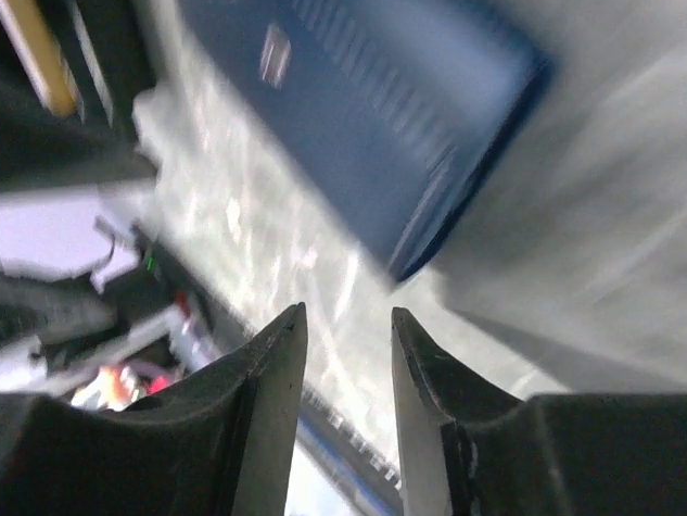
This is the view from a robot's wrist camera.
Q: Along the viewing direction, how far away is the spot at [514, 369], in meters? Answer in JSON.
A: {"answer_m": 0.141}
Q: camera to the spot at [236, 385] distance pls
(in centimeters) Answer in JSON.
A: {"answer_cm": 8.4}
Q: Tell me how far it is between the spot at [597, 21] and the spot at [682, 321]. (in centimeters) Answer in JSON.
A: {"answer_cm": 6.0}
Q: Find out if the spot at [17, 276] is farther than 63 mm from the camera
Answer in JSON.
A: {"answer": true}
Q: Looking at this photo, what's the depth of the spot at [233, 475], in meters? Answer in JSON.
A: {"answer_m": 0.068}
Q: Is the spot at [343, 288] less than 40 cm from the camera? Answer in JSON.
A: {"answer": true}
